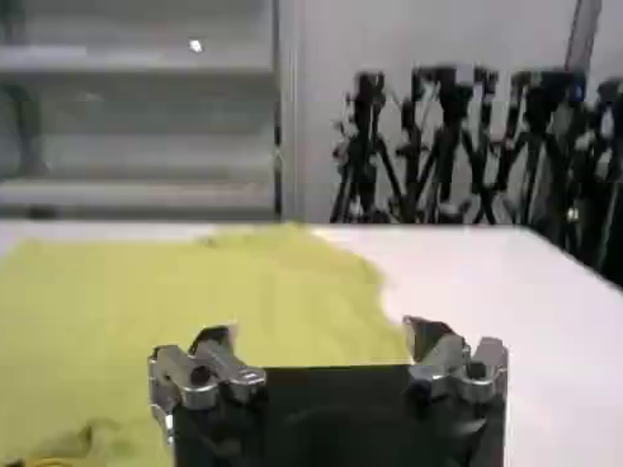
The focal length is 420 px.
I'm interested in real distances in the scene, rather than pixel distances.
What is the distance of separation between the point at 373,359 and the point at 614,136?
51.46 inches

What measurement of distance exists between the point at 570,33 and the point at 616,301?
159.0 centimetres

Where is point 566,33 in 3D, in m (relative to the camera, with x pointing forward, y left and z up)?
(1.589, -0.970, 0.758)

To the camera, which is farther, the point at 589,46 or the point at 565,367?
the point at 589,46

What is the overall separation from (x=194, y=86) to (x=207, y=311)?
4.055ft

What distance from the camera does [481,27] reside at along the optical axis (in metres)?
1.57

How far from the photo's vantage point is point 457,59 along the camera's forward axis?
1604mm

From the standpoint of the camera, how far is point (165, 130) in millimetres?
1499

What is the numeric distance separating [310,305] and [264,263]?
10.4cm

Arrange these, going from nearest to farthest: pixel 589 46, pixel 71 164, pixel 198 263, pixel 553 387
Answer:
pixel 553 387 → pixel 198 263 → pixel 71 164 → pixel 589 46

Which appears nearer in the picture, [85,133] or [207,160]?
[207,160]

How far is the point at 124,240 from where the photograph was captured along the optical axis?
0.55 meters

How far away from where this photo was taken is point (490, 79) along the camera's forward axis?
1326 mm

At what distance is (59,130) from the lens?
150.2 centimetres

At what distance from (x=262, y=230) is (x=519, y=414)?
38.6cm

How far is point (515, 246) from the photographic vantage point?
0.53 metres

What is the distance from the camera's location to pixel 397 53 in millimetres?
1590

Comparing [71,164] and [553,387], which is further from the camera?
[71,164]

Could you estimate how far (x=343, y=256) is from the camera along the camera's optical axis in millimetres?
503

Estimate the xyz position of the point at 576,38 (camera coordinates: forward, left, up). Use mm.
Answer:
(1558, -989, 725)

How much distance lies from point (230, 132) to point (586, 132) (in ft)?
3.85

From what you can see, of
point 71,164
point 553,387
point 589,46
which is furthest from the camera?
point 589,46

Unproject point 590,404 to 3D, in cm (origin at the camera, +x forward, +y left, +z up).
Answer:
(28.5, -19.4, -11.9)
